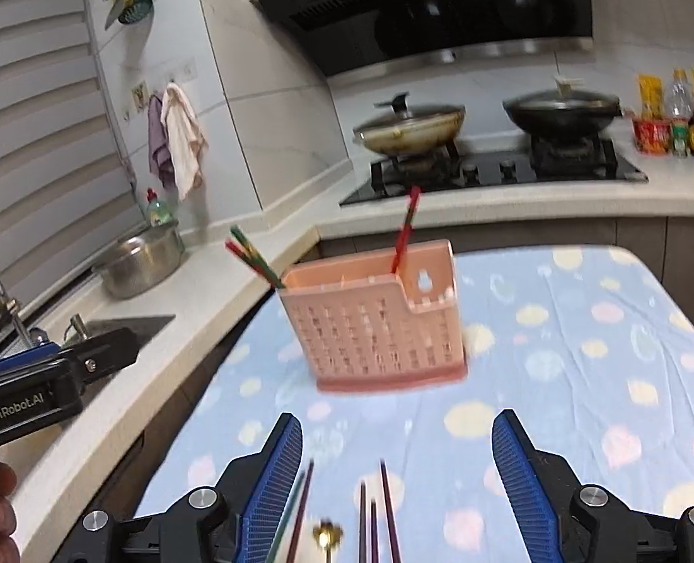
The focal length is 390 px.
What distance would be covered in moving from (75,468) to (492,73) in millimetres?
1422

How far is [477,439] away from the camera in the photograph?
1.118ft

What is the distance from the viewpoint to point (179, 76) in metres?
0.87

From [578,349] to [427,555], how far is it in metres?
0.30

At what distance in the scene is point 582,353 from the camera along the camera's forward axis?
391 mm

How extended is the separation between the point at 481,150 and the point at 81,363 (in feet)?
4.25

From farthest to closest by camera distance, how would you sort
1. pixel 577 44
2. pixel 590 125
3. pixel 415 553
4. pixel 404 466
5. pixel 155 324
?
pixel 577 44, pixel 590 125, pixel 155 324, pixel 404 466, pixel 415 553

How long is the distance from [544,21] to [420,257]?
0.99m

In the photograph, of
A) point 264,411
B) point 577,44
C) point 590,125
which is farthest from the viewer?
point 577,44

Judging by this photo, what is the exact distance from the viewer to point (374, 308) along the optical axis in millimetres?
392

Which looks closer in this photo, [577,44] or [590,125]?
[590,125]

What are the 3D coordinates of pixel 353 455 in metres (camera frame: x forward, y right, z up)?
(0.370, 0.003, -0.176)

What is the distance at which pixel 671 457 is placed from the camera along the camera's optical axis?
0.767 feet

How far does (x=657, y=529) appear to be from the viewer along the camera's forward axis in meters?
0.05

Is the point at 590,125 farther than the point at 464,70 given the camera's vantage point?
No

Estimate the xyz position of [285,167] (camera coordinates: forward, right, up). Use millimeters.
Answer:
(1079, -181, 327)

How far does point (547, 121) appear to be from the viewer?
0.80 m

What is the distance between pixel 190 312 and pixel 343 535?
0.51 m

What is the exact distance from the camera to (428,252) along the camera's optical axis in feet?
1.36

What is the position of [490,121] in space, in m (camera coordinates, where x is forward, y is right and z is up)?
(1.176, 0.462, 0.550)

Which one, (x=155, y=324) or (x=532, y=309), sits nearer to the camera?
(x=532, y=309)

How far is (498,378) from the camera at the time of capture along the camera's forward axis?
40.5cm

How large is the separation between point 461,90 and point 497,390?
111.0 centimetres
